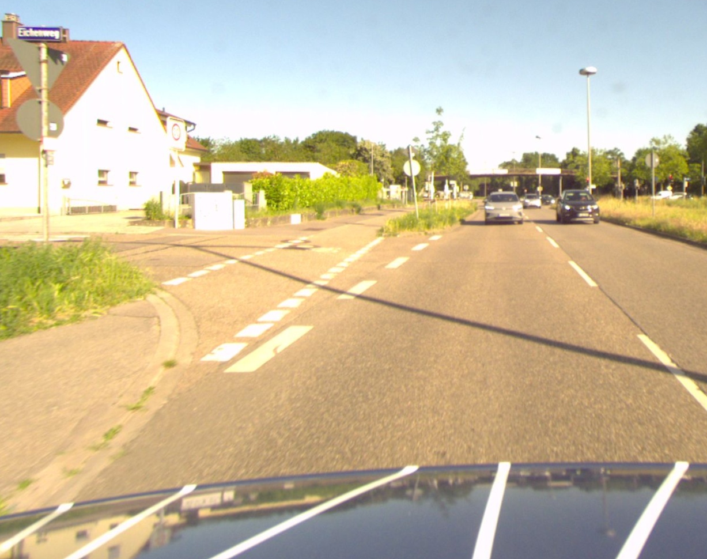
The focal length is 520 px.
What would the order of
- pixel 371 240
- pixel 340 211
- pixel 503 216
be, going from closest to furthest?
1. pixel 371 240
2. pixel 503 216
3. pixel 340 211

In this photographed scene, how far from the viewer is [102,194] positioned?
26.0 meters

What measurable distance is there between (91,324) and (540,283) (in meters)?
6.25

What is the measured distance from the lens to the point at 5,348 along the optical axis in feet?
20.9

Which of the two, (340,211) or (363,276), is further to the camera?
(340,211)

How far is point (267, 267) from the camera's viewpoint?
11.5 metres

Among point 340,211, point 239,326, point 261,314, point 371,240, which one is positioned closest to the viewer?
point 239,326

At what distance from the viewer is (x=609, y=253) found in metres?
11.9

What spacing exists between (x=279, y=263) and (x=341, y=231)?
24.4ft

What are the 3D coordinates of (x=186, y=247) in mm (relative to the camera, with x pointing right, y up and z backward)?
(-3797, 905, -14717)

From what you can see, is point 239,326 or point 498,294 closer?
point 239,326

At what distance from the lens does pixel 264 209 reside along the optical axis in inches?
833

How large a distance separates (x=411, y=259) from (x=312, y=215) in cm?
1308

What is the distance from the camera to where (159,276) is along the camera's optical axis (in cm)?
1048

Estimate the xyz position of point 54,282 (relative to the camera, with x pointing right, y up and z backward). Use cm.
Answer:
(-325, 5, -741)

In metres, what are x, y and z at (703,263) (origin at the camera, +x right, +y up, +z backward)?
(7.27, 0.20, -9.56)

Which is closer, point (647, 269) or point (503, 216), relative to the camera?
point (647, 269)

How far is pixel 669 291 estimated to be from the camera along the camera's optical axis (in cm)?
746

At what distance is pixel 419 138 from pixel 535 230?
9673 mm

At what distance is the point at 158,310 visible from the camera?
26.7ft

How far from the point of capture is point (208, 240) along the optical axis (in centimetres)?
1649

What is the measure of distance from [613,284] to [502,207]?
1603cm

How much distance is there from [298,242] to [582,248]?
26.4 feet
